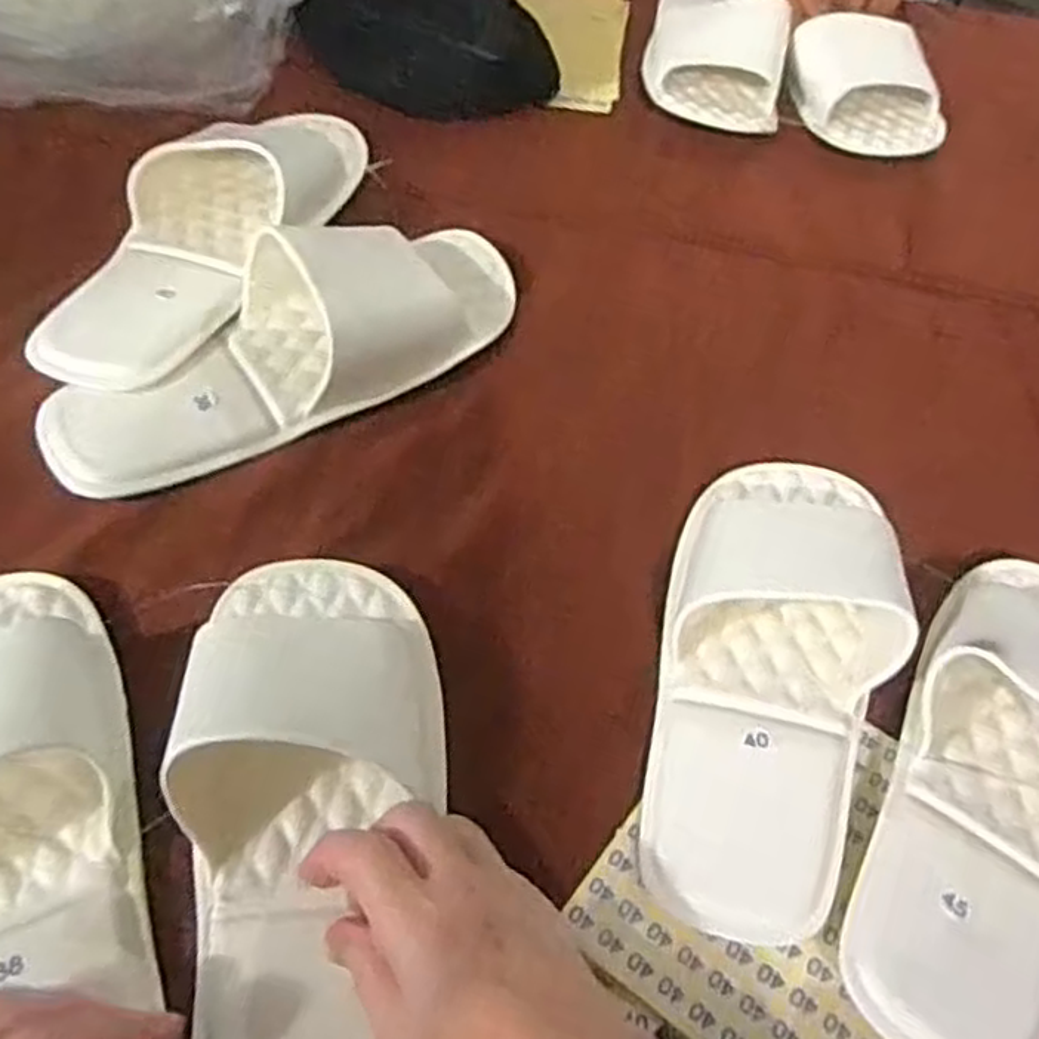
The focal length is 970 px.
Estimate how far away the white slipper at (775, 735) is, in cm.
43.1
